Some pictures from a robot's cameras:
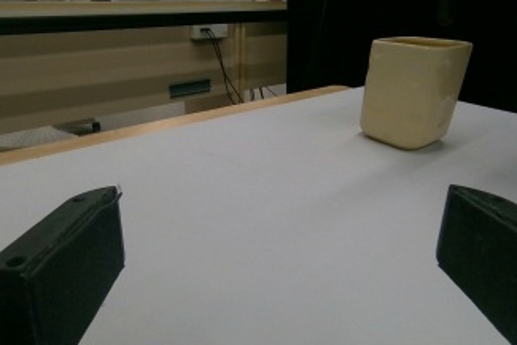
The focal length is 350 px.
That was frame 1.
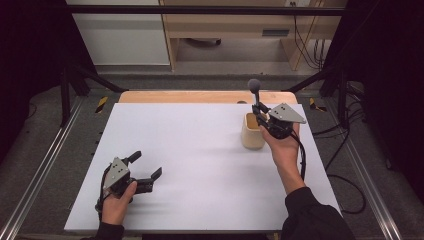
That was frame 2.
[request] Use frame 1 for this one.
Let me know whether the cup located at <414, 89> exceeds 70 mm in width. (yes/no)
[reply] Yes
